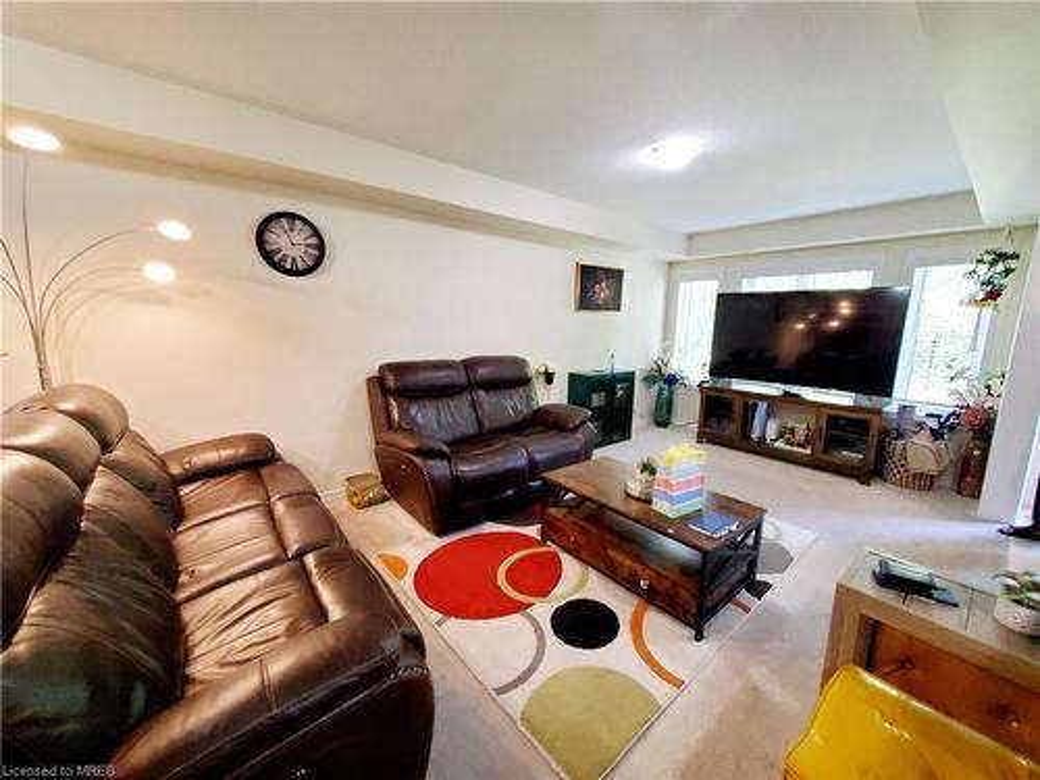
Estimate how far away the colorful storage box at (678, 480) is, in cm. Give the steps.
Edge pixels: (679, 444), (679, 517)
Real size: about 34.4 cm
Size in the image = 517 - 444 = 73 px
Focal length: about 420 px
Distance = focal length * real size / size in the image = 420 * 34.4 / 73 = 197.9 cm
